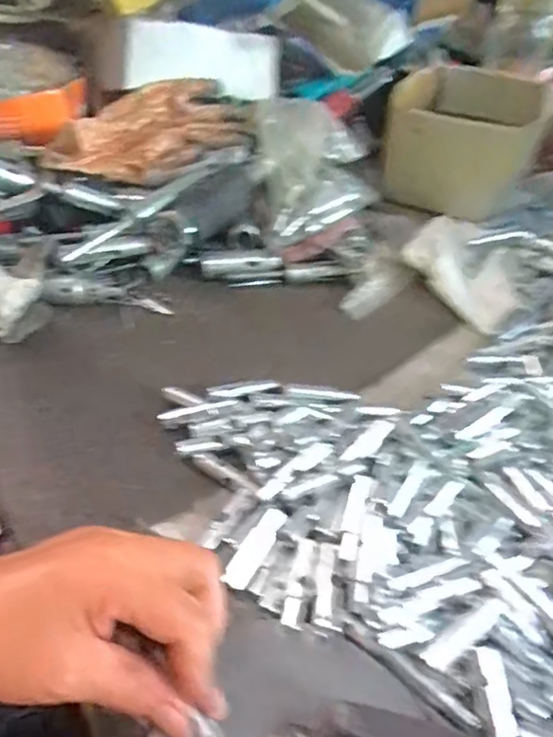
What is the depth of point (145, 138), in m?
0.511
